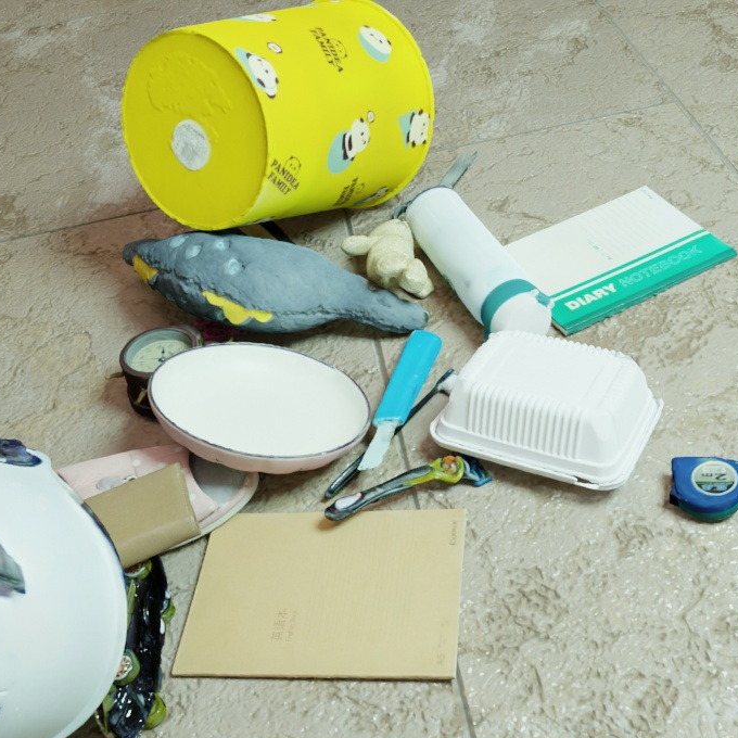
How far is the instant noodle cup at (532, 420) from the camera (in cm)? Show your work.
Opposite edges: (451, 376), (651, 432)
Physical size across the line of sight ~ 17.5 cm
Apparent size = sqrt((651 - 451)**2 + (432 - 376)**2) = 208 px
Focal length ~ 1000 px
Distance from the camera = focal length * physical size / apparent size = 1000 * 17.5 / 208 = 84.1 cm
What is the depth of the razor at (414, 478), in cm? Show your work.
Opposite edges: (324, 511), (487, 470)
Physical size across the line of sight ~ 13.7 cm
Apparent size = sqrt((487 - 324)**2 + (511 - 470)**2) = 168 px
Distance from the camera = focal length * physical size / apparent size = 1000 * 13.7 / 168 = 81.5 cm
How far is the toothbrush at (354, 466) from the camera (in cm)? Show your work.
Opposite edges: (323, 499), (454, 372)
Physical size across the line of sight ~ 16.0 cm
Apparent size = sqrt((454 - 323)**2 + (499 - 372)**2) = 182 px
Distance from the camera = focal length * physical size / apparent size = 1000 * 16.0 / 182 = 87.9 cm
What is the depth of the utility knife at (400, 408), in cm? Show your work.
Opposite edges: (430, 331), (365, 470)
Physical size across the line of sight ~ 13.6 cm
Apparent size = sqrt((430 - 365)**2 + (470 - 331)**2) = 153 px
Distance from the camera = focal length * physical size / apparent size = 1000 * 13.6 / 153 = 88.9 cm
